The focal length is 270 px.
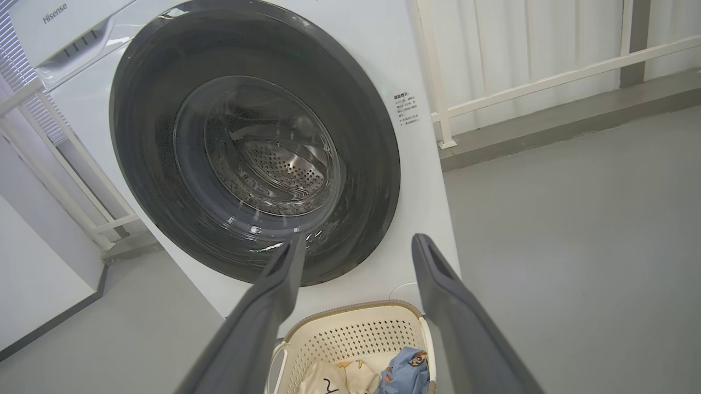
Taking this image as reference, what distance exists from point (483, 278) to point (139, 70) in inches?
30.06

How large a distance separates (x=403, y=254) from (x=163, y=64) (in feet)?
1.581

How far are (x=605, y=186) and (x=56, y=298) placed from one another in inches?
85.93

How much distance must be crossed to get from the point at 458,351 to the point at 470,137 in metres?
1.298

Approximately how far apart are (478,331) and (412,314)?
0.467 meters

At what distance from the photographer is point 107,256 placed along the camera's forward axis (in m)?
1.392

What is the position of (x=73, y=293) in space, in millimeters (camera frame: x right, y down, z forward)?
(-1287, 451, 1212)

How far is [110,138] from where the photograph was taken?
0.444 meters

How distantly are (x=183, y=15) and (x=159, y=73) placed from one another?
0.285ft

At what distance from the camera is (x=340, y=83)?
0.342 metres

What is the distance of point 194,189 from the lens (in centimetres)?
49.4

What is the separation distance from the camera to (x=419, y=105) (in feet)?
1.265

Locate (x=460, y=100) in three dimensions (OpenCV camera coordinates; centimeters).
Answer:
(47.9, -41.1, 114.7)

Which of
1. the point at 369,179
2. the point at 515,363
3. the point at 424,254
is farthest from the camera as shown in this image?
the point at 369,179

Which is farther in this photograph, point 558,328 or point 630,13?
point 630,13

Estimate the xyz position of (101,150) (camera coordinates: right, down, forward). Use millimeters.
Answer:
(-427, -80, 456)

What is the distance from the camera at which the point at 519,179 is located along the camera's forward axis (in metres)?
0.940

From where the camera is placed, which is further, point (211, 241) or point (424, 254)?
point (211, 241)

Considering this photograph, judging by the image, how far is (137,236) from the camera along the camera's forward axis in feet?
4.785

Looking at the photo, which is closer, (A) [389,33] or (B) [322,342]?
(A) [389,33]

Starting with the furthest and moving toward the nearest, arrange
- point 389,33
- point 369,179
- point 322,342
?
1. point 322,342
2. point 369,179
3. point 389,33

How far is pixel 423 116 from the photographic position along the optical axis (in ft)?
1.288

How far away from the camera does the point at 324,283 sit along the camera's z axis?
56.6cm
